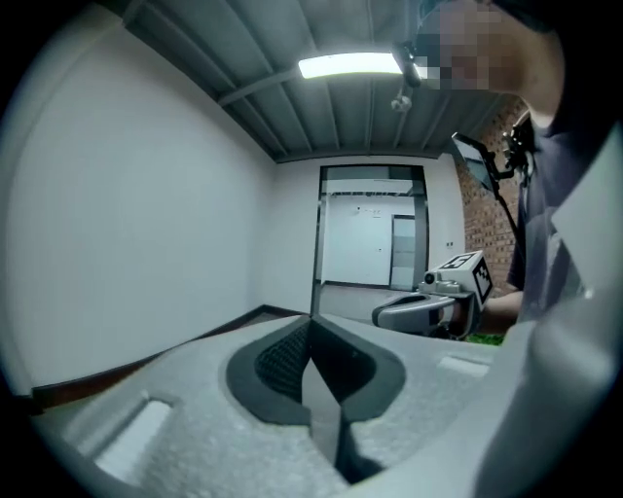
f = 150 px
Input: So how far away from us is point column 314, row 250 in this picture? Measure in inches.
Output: 90.5 inches.
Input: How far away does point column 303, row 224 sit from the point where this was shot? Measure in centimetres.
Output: 238.7 centimetres.
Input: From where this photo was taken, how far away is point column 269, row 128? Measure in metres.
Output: 1.814 metres.
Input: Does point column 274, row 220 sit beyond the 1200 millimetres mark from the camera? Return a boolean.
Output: True
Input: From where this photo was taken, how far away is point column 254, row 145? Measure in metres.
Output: 1.977 metres.
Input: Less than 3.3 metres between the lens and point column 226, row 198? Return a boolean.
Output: True
